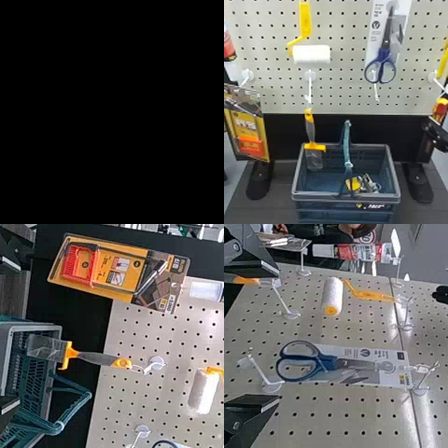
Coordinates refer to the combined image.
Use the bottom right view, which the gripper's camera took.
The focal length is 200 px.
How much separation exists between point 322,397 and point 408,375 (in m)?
0.159

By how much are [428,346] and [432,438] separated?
0.208 meters

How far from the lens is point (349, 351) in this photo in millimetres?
345

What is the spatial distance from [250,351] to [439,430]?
0.389 metres

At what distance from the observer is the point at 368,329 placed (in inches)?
19.20

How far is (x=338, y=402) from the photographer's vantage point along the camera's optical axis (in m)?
0.369

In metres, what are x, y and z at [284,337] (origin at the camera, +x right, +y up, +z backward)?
(-0.108, -0.003, -0.457)

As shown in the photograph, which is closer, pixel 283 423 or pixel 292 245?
pixel 283 423

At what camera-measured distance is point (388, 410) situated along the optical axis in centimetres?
36.3

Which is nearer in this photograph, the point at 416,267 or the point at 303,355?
the point at 303,355

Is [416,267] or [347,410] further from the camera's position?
[416,267]

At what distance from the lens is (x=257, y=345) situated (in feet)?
1.443

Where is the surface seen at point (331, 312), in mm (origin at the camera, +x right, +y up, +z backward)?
(-7, 47, -409)

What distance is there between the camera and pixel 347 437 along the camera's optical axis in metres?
0.334

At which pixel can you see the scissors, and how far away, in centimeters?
[309,362], 32.3 centimeters

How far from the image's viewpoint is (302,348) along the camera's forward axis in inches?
13.55

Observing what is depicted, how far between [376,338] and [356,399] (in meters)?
0.160

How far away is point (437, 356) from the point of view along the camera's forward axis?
17.46 inches
